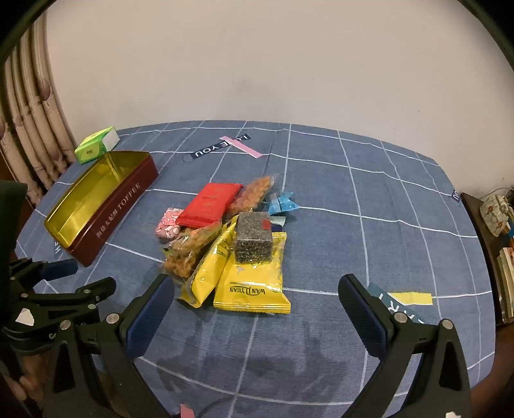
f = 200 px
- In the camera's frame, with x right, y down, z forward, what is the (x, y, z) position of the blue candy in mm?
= [34, -18, 258]
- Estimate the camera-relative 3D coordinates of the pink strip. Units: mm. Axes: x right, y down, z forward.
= [-33, -151, 400]
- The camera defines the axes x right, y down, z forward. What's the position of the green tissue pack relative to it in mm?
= [-476, -212, 413]
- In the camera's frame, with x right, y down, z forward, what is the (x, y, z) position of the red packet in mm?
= [-62, -22, 267]
